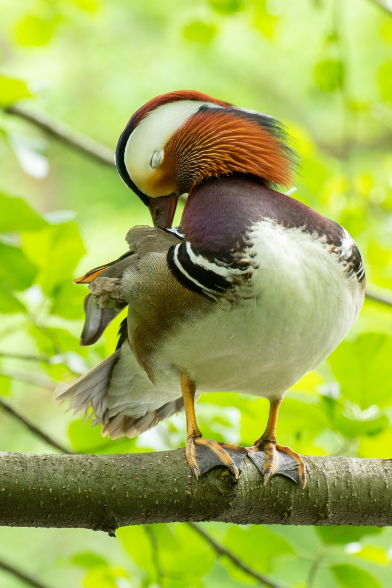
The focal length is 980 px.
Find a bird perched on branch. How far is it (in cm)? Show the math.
Location: (216, 279)
Opposite edges: (201, 473), (225, 103)
Apparent size = √((225 − 201)² + (473 − 103)²) = 371 px
Real size ≈ 23.0 cm
Depth = focal length × real size ÷ apparent size = 980 × 23.0 ÷ 371 = 60.8 cm
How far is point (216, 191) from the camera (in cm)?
61.5
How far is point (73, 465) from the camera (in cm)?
52.8
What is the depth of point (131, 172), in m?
0.67
